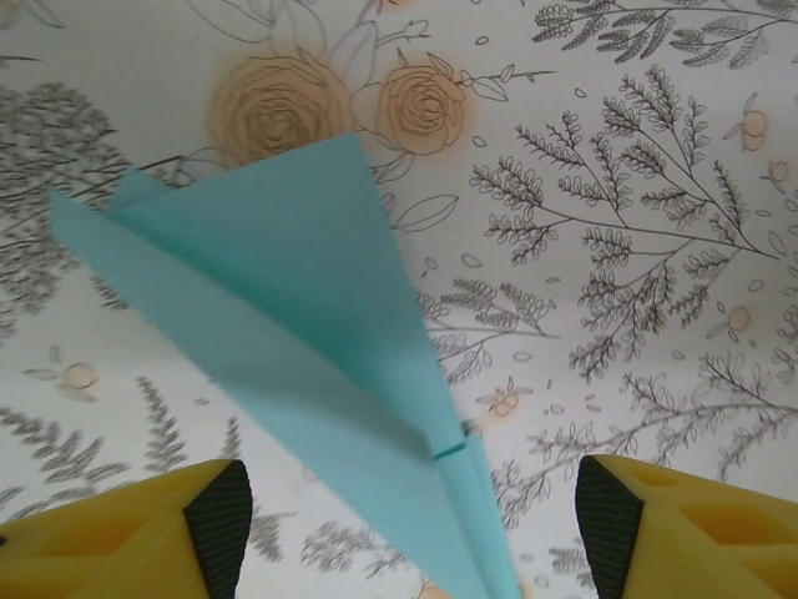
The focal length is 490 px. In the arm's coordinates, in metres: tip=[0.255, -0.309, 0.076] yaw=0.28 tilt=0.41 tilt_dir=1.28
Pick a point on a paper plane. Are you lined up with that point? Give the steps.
Paper plane: pixel (312, 325)
Going straight down, the gripper lands at: (367, 393)
Offset right in the image ≈ -0.015 m
Offset up in the image ≈ 0.022 m
Image right, in the arm's axes = (cos(yaw), sin(yaw)) = (cos(0.28), sin(0.28)) = (0.961, 0.276)
Image up, in the arm's axes = (-sin(yaw), cos(yaw)) = (-0.276, 0.961)
Move = offset right * image right + offset up * image up = -0.015 * (0.961, 0.276) + 0.022 * (-0.276, 0.961) = (-0.020, 0.017) m
Goal = tip + move = (0.255, -0.309) + (-0.020, 0.017) = (0.235, -0.292) m
Length of the move = sqrt((-0.020)^2 + 0.017^2) = 0.026 m
Lined up (within 0.02 m)? 0.026 >= 0.02, so no
